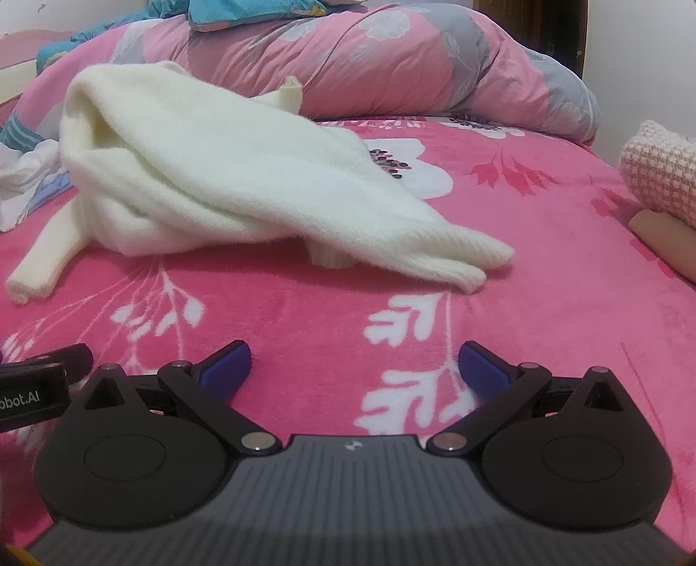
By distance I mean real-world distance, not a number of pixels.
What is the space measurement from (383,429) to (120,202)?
0.22 m

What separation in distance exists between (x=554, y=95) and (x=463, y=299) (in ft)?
2.21

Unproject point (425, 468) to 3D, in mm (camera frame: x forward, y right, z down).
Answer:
(51, 13, 35)

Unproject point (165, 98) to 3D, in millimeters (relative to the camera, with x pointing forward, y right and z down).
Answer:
(210, -156, -147)

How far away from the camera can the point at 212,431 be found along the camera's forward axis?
0.201 feet

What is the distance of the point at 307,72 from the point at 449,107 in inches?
11.17

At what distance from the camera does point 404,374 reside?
13.6cm

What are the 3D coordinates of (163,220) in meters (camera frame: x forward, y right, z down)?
(0.180, -0.120, -0.035)

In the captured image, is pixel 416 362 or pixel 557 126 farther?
pixel 557 126

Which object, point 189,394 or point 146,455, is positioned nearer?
point 146,455

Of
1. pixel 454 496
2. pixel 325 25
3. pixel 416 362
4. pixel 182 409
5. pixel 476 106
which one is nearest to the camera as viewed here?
pixel 454 496

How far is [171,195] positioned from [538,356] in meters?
0.23

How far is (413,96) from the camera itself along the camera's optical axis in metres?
0.51

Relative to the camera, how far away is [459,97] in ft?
1.78

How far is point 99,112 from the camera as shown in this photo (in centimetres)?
19.7

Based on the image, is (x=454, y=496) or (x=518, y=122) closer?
(x=454, y=496)

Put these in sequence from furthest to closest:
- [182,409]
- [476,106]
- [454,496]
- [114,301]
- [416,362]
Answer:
[476,106], [114,301], [416,362], [182,409], [454,496]

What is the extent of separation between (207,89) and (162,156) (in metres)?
0.10

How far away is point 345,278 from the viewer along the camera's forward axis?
0.616 ft

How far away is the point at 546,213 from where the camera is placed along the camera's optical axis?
274 millimetres

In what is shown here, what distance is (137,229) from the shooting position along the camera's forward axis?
0.587ft

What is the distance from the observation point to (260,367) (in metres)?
0.14

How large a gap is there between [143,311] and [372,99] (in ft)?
1.59
